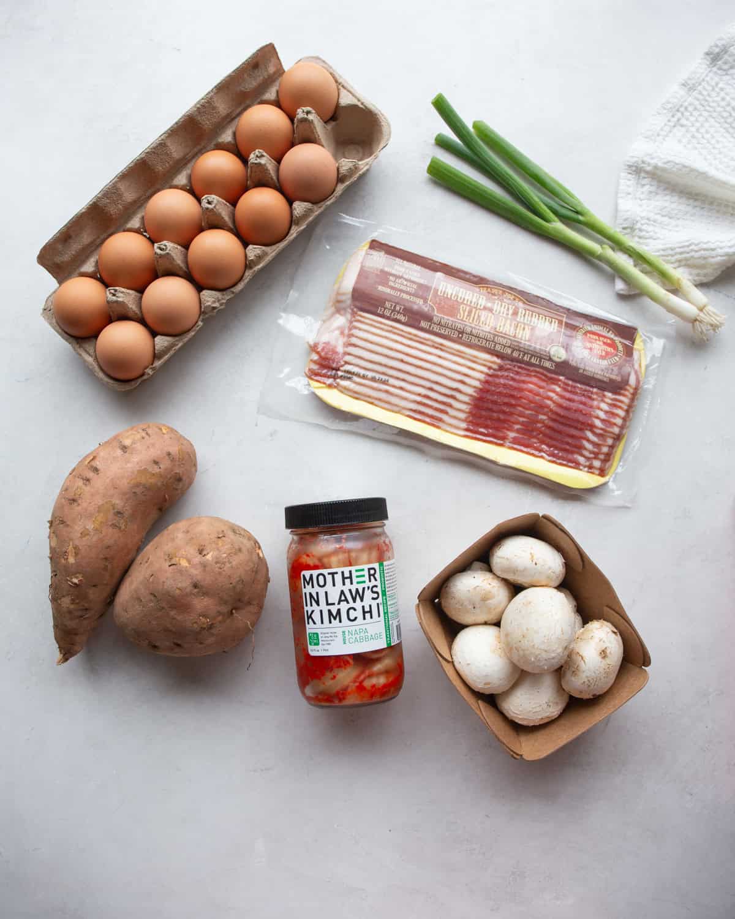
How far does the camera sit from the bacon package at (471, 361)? 71.7 cm
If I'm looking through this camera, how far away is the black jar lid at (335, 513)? 63.4 cm
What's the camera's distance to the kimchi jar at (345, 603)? 62.6 cm
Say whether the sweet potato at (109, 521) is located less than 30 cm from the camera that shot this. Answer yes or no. No
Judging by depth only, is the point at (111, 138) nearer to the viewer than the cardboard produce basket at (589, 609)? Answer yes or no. No
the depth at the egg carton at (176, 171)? 72.8 cm
